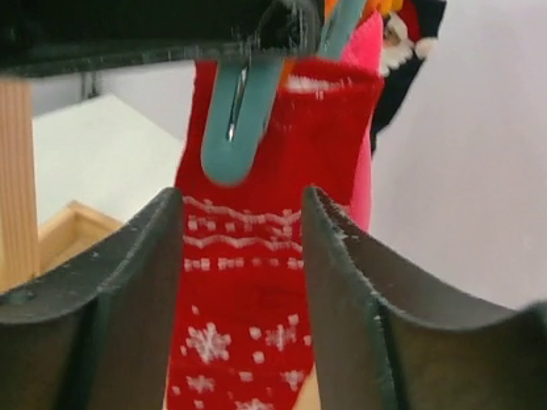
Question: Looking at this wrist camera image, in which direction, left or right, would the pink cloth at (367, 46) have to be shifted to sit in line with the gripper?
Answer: Left.

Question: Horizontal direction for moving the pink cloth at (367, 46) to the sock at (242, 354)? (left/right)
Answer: Left.

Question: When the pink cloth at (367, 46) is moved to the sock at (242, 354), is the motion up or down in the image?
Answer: Down.

